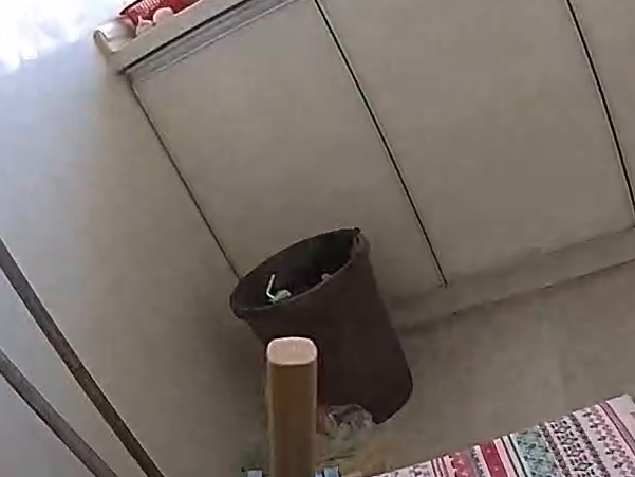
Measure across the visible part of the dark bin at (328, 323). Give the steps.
True size ≈ 37.0 cm
Edge pixels: (284, 249), (381, 423)
Size in the image = √((381 - 284)² + (423 - 249)²) = 199 px
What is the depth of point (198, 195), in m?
1.278
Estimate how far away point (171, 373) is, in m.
1.066
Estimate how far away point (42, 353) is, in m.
0.816
